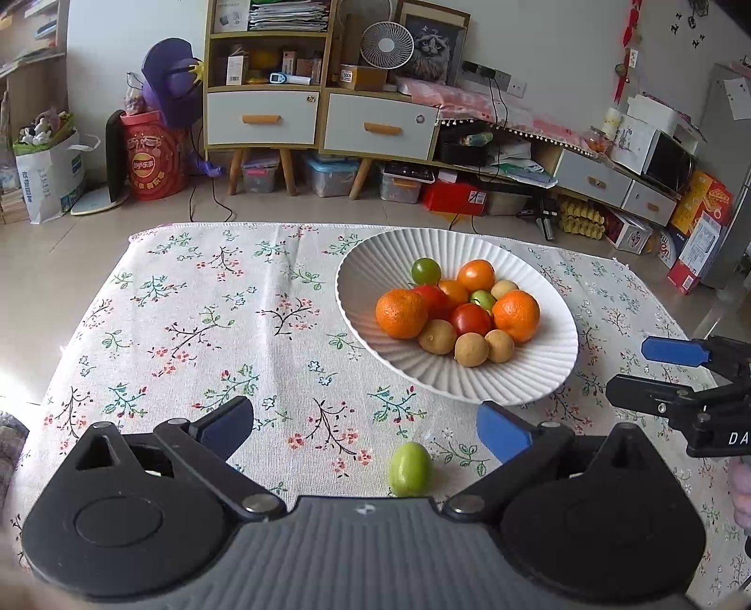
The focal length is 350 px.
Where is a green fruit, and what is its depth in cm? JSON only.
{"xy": [409, 469], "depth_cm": 18.4}
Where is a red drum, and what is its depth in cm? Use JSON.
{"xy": [152, 159], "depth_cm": 96.6}
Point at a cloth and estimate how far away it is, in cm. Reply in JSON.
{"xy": [211, 328], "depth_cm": 26.7}
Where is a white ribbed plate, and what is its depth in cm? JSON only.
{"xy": [469, 389], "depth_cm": 21.6}
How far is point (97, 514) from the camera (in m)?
0.044
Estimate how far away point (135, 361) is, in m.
0.230
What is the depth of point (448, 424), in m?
0.235
